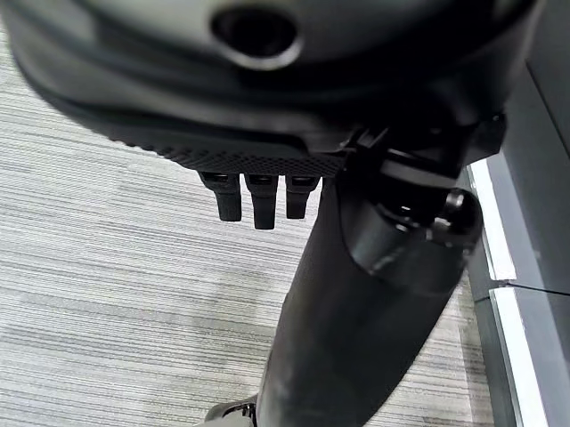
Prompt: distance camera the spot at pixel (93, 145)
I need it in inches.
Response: 27.3 in

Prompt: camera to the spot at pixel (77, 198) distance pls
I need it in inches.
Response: 24.5 in

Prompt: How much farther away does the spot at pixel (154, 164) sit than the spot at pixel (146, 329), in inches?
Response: 6.7 in

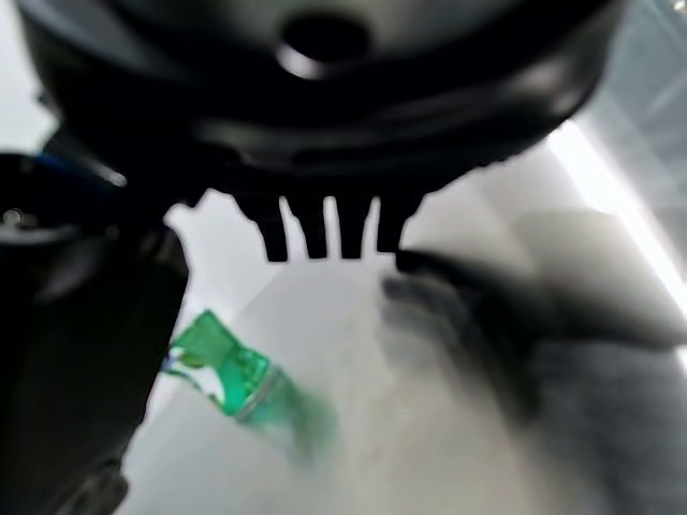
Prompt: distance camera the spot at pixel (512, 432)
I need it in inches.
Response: 2.5 in

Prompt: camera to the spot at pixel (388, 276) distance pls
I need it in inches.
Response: 5.2 in

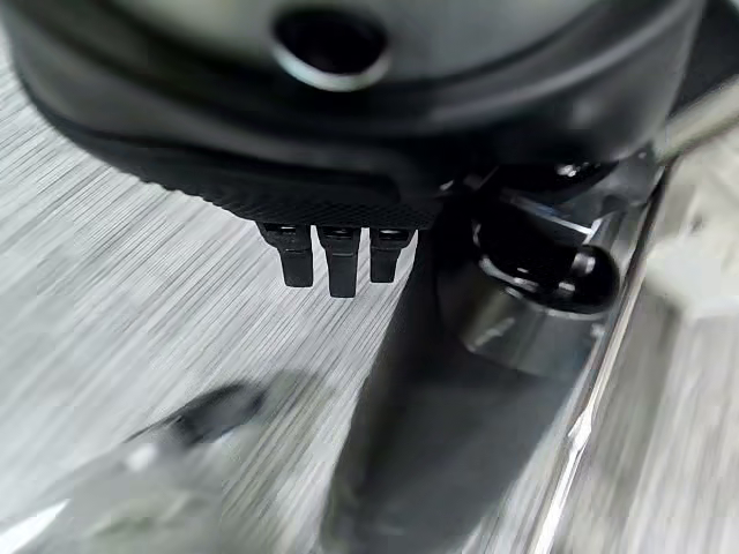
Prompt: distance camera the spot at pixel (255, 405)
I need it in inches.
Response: 22.5 in

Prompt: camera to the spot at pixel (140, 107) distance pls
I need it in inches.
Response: 2.0 in

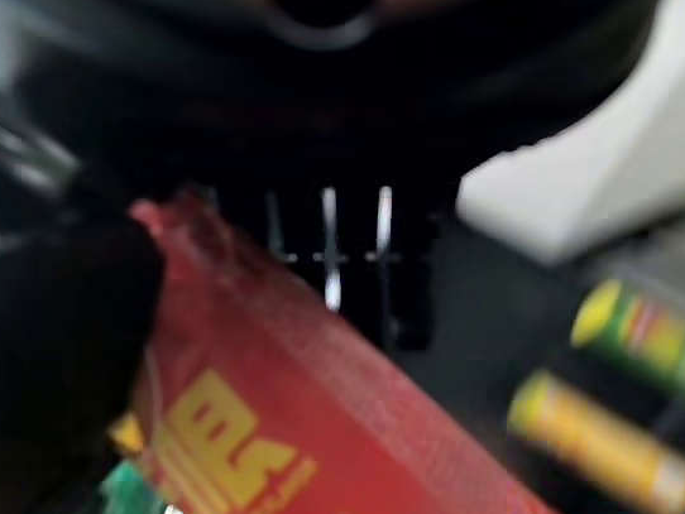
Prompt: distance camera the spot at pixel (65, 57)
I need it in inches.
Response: 2.1 in

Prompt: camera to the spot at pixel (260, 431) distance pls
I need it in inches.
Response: 3.0 in

